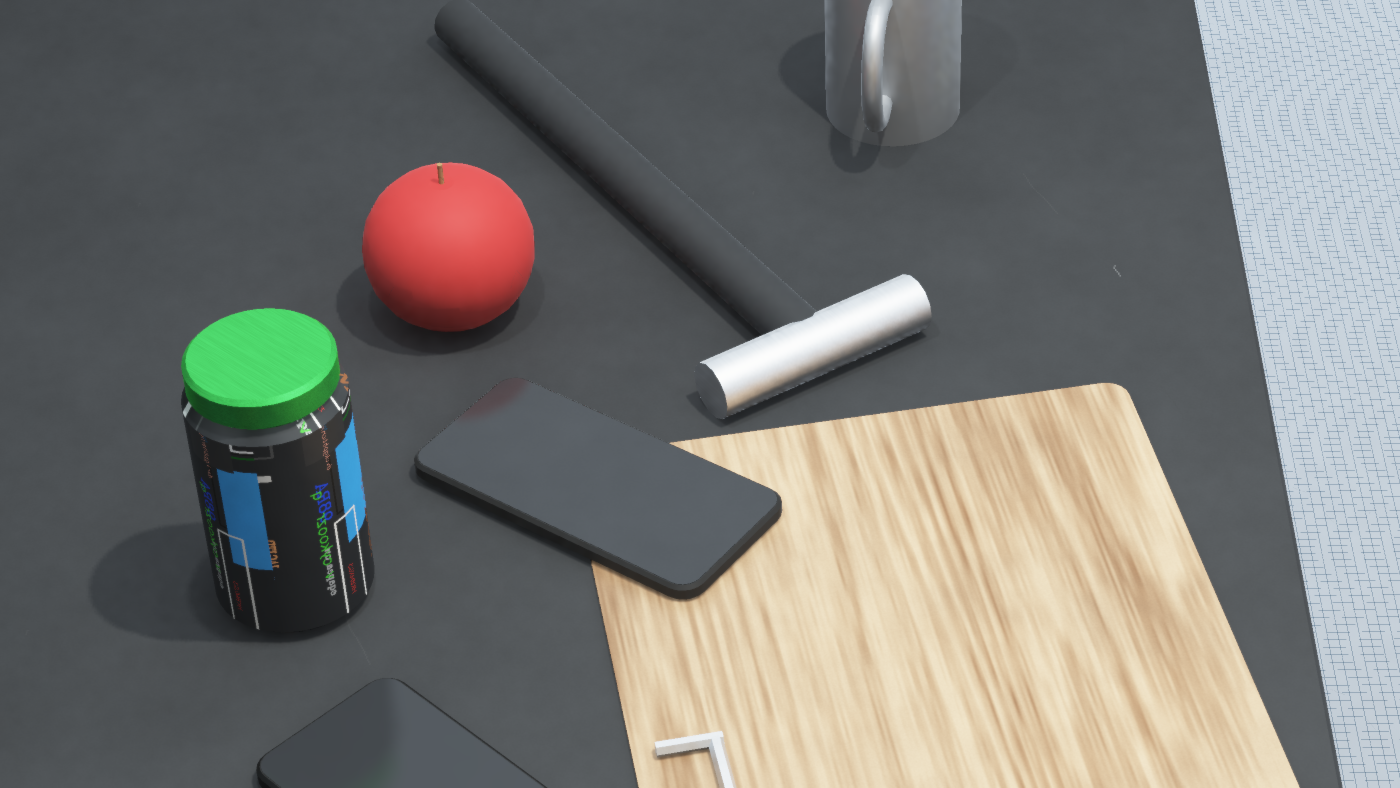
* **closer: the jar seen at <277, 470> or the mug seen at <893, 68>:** jar
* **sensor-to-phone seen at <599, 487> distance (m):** 1.35
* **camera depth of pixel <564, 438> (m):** 1.37
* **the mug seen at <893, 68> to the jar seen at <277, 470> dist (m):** 0.43
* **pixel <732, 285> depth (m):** 1.44
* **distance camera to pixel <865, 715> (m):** 1.25
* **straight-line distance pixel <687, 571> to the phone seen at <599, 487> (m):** 0.07
